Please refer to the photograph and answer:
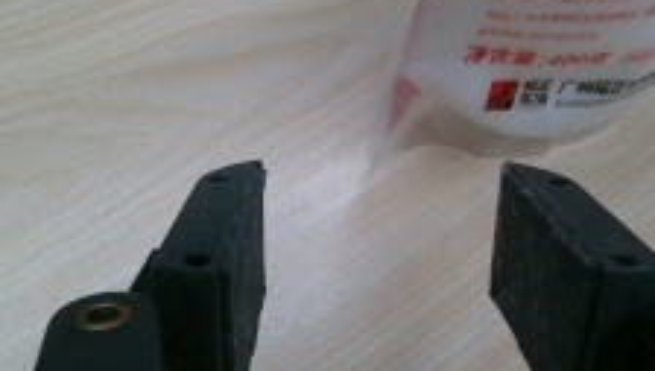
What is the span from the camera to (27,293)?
145mm

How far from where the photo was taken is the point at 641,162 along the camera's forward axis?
0.627ft

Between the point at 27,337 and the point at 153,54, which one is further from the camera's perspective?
the point at 153,54

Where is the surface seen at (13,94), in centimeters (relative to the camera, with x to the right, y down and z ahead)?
(-8.7, -2.5, 17.9)

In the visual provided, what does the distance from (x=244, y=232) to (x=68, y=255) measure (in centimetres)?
7.7

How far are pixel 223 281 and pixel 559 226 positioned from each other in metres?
0.047

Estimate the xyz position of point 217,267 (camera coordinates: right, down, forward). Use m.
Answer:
(-0.013, 0.010, 0.078)

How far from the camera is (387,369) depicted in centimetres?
14.3

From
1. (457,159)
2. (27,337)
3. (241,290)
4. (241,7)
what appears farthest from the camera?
(241,7)

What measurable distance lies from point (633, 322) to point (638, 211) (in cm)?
11.3

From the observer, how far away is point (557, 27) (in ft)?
0.487

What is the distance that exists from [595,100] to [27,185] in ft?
0.501

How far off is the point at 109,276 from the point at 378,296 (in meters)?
0.064

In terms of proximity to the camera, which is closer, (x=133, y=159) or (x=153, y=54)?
(x=133, y=159)

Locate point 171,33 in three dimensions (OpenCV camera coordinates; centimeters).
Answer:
(-4.8, -4.7, 20.0)

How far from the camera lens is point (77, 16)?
20.0 cm

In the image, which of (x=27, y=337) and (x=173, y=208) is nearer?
(x=27, y=337)

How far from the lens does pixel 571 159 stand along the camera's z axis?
0.189 meters

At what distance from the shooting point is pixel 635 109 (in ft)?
0.672

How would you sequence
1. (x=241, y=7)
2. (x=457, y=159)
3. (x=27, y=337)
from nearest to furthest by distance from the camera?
(x=27, y=337), (x=457, y=159), (x=241, y=7)

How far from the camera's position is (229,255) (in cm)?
8.1

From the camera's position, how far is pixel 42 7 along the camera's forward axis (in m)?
0.200
